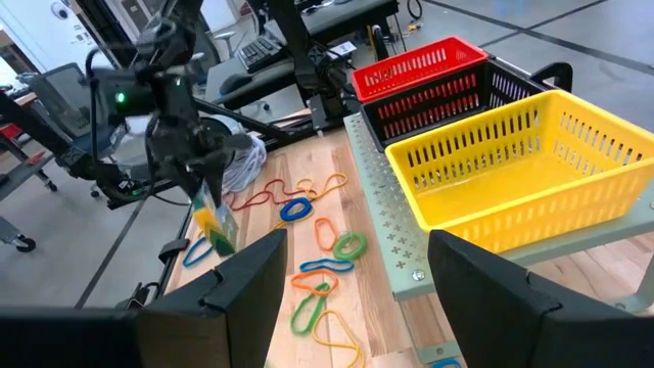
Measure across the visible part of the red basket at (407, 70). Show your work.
True size ≈ 16.0 cm
Edges: (354, 88), (473, 46)
Size in pixels = √((473 - 354)² + (88 - 46)²) = 126 px
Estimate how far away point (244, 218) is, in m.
0.63
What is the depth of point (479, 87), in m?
0.38
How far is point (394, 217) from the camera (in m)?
0.30
